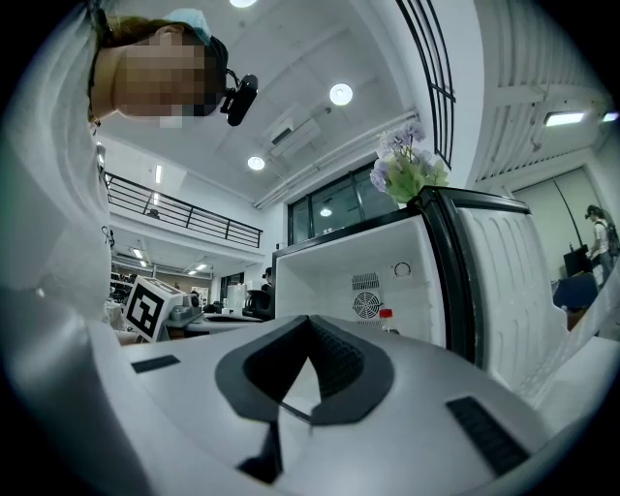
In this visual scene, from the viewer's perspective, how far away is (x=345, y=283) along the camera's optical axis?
0.490 metres

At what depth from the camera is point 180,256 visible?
410.3 cm

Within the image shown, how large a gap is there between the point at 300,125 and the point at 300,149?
0.913 meters

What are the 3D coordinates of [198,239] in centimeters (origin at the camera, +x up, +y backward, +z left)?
(10.7, -369.8, 333.3)

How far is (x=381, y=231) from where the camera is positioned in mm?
260

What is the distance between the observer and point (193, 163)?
12.642 feet

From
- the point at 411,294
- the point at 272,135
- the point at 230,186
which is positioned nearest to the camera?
the point at 411,294

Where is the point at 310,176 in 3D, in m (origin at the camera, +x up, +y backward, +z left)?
(2.223, -4.621, 0.012)

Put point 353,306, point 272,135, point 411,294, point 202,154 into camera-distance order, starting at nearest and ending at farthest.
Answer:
point 411,294
point 353,306
point 272,135
point 202,154

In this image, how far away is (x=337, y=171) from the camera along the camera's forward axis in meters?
4.161

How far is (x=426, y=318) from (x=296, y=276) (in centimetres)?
40.2

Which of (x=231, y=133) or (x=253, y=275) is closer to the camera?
(x=231, y=133)

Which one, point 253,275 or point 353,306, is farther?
point 253,275

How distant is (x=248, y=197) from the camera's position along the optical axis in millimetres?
5503

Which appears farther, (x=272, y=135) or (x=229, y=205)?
(x=229, y=205)

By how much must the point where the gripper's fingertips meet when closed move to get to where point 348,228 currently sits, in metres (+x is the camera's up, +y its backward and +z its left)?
(0.085, -0.197, -0.086)

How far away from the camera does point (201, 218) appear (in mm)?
3920

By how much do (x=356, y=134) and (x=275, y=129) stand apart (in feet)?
7.420

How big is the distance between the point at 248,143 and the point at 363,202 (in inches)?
154.49

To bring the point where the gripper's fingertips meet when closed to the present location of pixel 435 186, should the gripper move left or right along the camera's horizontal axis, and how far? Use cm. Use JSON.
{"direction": "right", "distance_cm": 19.3}

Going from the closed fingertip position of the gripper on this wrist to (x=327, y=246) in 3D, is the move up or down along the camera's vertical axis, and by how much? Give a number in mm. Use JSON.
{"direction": "up", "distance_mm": 46}

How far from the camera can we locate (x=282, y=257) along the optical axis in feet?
1.371

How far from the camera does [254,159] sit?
4.025m

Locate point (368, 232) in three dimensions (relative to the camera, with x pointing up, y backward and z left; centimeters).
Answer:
(2.2, -27.2, -11.2)

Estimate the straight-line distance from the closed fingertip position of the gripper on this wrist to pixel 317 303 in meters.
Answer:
0.436

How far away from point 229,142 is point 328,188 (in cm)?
354.3

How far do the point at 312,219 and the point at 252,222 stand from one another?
2.429 meters
